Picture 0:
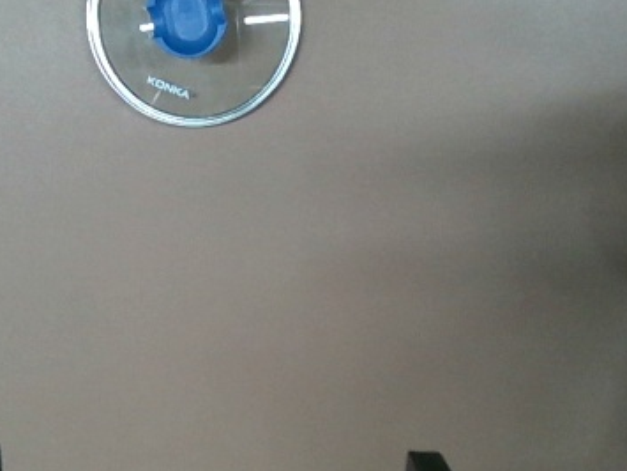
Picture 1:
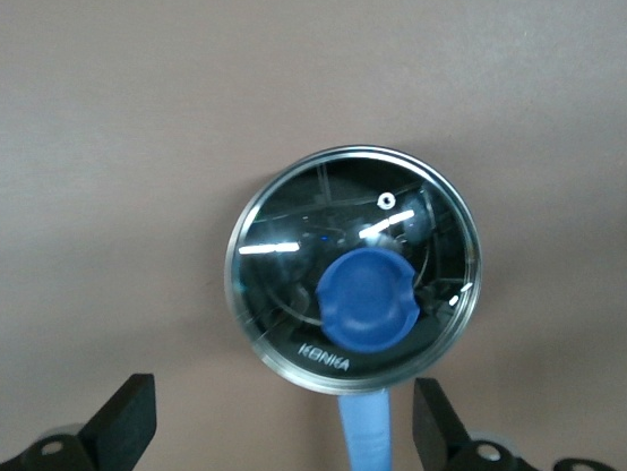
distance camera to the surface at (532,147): 37 centimetres
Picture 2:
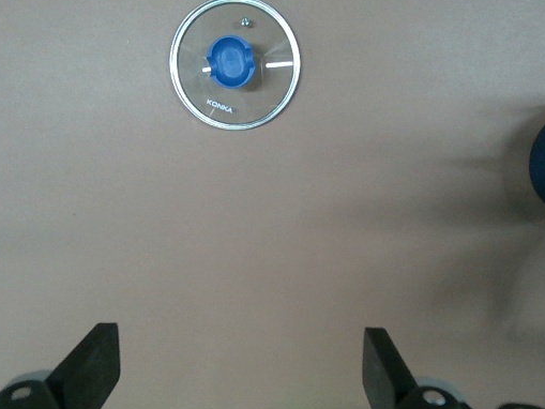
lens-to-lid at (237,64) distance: 50 centimetres
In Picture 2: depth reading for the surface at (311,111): 56 centimetres
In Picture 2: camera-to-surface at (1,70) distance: 56 centimetres
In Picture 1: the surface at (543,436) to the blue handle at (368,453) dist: 21 centimetres
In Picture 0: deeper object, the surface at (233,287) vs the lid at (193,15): the surface at (233,287)
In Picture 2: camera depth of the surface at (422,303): 63 centimetres
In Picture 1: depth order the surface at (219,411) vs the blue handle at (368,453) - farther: the surface at (219,411)
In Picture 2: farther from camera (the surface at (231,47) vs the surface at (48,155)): the surface at (48,155)
